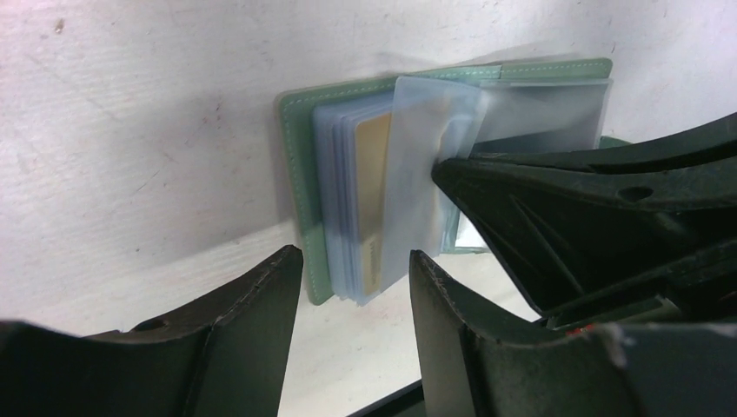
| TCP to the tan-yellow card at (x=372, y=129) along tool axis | 0.032m |
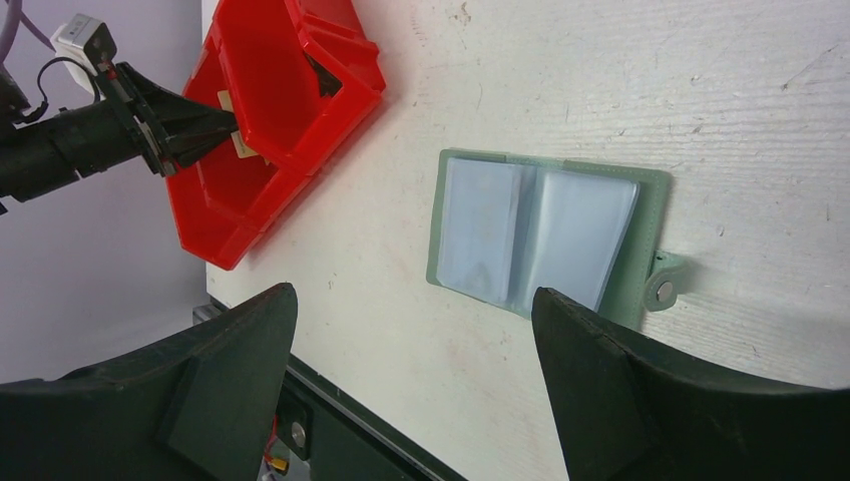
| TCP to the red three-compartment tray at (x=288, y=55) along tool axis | 0.350m |
